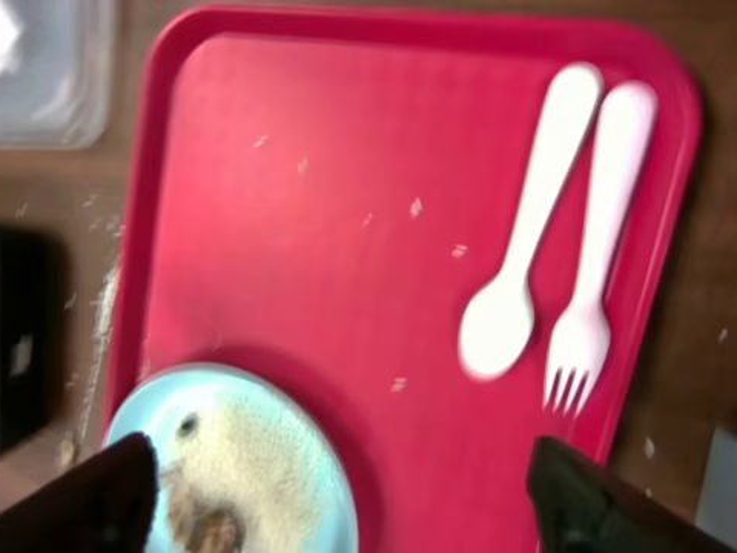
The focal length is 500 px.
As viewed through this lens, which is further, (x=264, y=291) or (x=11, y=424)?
(x=11, y=424)

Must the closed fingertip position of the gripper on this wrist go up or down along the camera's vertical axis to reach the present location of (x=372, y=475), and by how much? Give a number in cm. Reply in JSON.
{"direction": "down", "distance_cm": 8.3}

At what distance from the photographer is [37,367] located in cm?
35.5

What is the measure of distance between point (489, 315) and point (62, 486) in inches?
8.63

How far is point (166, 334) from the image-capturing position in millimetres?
328

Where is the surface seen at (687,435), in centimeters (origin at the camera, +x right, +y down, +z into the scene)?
(15.3, 7.7, 24.7)

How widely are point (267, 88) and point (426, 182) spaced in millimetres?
111

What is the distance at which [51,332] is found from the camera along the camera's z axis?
0.361 meters

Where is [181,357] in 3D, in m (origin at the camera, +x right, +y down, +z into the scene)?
(-0.125, 0.054, 0.326)

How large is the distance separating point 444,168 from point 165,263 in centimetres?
19.1

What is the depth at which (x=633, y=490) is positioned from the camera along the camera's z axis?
72 millimetres

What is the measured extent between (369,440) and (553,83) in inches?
8.44

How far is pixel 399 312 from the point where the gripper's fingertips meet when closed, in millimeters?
187

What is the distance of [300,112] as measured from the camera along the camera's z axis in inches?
11.31

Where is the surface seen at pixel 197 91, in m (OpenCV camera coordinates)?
(-0.107, -0.116, 0.305)

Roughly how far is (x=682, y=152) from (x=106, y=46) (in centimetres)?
34.4

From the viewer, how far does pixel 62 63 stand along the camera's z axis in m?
0.331

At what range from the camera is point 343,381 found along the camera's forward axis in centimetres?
29.3

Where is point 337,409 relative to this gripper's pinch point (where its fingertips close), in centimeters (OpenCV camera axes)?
(-1.4, 4.5, 20.1)

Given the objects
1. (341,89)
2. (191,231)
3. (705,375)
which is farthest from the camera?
(191,231)

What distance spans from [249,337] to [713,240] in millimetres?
251

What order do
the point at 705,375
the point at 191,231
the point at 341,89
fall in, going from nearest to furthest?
1. the point at 705,375
2. the point at 341,89
3. the point at 191,231

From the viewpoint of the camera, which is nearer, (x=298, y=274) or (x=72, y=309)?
(x=298, y=274)

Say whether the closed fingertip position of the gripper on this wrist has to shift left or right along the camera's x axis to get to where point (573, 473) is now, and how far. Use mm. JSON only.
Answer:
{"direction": "right", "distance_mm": 37}

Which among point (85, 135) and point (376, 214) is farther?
point (85, 135)

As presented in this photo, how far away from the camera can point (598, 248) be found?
0.800 ft

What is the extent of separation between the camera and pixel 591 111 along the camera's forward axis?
240mm
